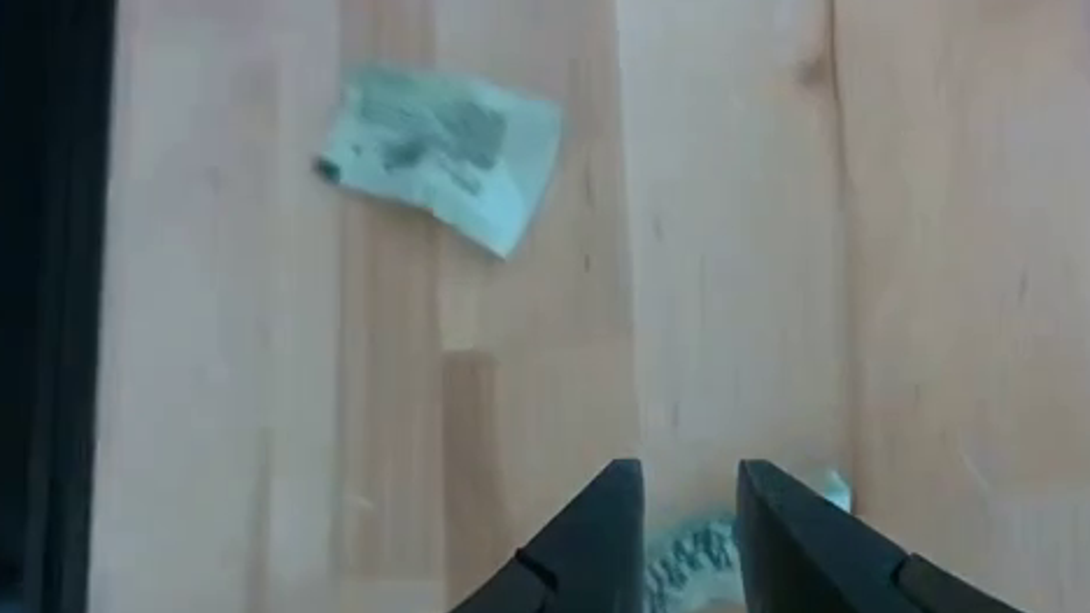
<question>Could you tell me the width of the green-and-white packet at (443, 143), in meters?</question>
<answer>roughly 0.031 m</answer>
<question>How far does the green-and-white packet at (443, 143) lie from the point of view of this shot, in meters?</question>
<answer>About 0.164 m.</answer>
